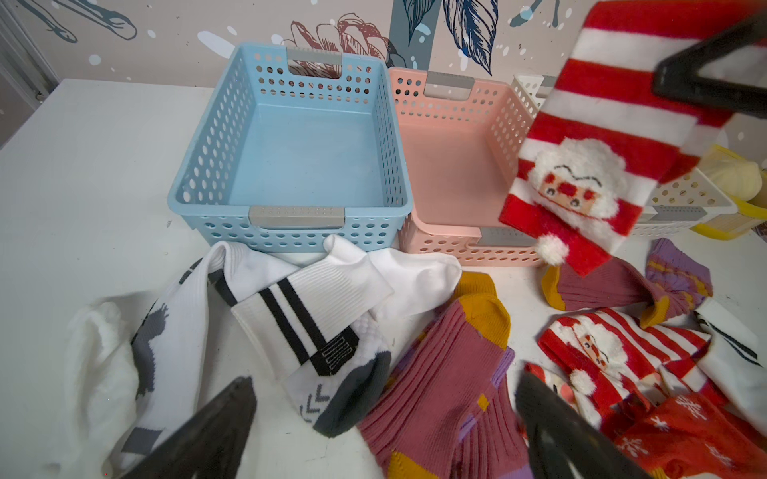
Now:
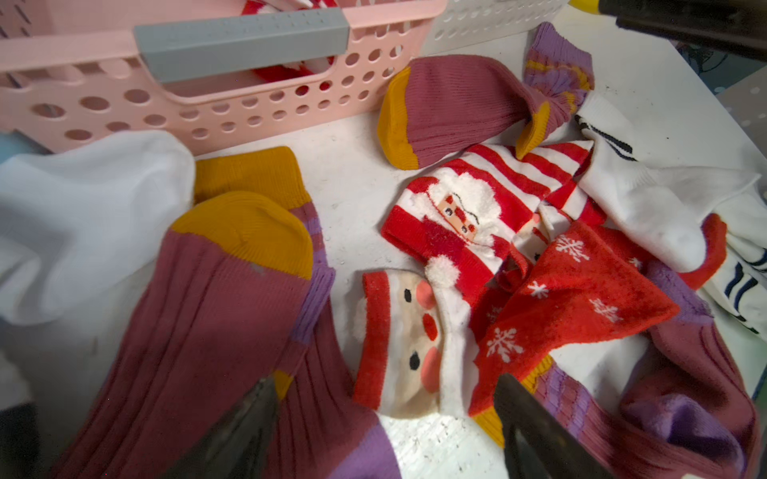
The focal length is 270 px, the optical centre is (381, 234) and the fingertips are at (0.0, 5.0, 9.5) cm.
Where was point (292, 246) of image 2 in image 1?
[499, 329]
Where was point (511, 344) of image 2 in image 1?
[638, 447]
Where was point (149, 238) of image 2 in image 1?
[427, 300]
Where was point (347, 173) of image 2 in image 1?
[518, 298]
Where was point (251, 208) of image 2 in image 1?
[489, 302]
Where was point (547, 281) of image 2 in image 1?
[668, 420]
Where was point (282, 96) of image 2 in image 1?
[500, 252]
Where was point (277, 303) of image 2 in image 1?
[486, 356]
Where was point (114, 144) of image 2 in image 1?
[430, 255]
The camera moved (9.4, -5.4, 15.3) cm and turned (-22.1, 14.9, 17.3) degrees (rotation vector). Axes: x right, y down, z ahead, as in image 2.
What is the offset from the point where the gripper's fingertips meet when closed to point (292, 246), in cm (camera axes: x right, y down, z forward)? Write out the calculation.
Match in image 1: (499, 329)
Lens distortion: small
Without the rotation = (499, 329) rotated by (22.1, -14.9, -17.3) degrees = (425, 194)
Disparity in x = 425 - 292 = 133 px
Pixels from centre = 425 - 381 = 44 px
Depth = (focal length * move right - pixels from centre * move ahead) / disparity = (270 * 9.4 - 44 * 15.3) / 133 = (2538 - 673.2) / 133 = 1864.8 / 133 = 14.0 cm
Right of the camera = (x - centre x) * depth / focal length = (292 - 381) * 14.0 / 270 = -4.6 cm
Down from the camera = (y - centre y) * depth / focal length = (246 - 234) * 14.0 / 270 = 0.6 cm
From the fingertips = (right, down, depth) - fingertips = (-4.6, 0.6, 14.0) - (0.0, 5.0, 9.5) = (-4.6, -4.4, 4.5) cm
Between the fingers? no
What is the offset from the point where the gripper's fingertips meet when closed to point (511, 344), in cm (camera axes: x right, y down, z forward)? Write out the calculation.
Match in image 1: (638, 447)
Lens distortion: small, but non-square pixels can throw off triangulation
Estimated depth ~ 14.7 cm
Right of the camera ~ 7.1 cm
Down from the camera ~ 5.7 cm
From the fingertips = (right, down, depth) - fingertips = (7.1, 5.7, 14.7) - (0.0, 5.0, 9.5) = (7.1, 0.7, 5.2) cm
Between the fingers? no
